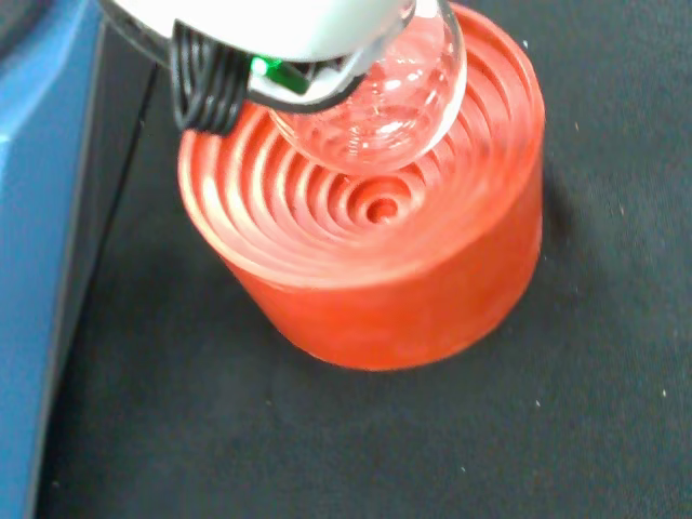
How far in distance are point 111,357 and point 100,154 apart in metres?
0.07

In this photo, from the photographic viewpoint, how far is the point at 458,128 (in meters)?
0.18

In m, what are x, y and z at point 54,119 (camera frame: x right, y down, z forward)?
(-0.086, -0.041, 0.194)

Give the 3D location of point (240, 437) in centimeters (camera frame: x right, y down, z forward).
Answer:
(-3.0, 5.0, 18.6)

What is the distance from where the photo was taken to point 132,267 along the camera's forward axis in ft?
0.74

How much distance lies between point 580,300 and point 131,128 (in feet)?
0.57

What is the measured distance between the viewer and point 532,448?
0.547ft

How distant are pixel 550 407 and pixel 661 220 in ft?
0.21

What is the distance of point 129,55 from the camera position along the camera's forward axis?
0.25 m

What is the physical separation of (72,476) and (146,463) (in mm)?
23

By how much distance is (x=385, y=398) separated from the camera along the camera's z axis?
18.2 centimetres

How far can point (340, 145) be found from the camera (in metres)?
0.16

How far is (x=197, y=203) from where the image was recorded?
16.8cm

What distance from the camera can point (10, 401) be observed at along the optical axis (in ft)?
0.55

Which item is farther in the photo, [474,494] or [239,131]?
[239,131]

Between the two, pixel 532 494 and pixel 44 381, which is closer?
pixel 532 494
